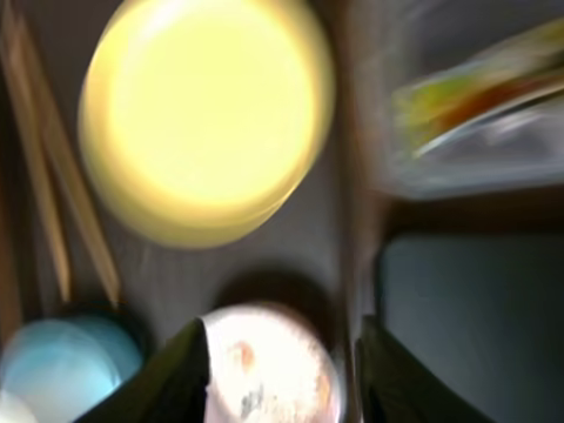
the point at column 415, row 65 depth value: 0.25m.
the point at column 457, row 225 z distance from camera: 0.26m.
more distant: the point at column 59, row 320 or the point at column 542, row 127: The point at column 59, row 320.
range to the point at column 192, row 254: 0.31m.
sensor-to-point at column 374, row 216 distance: 0.27m.
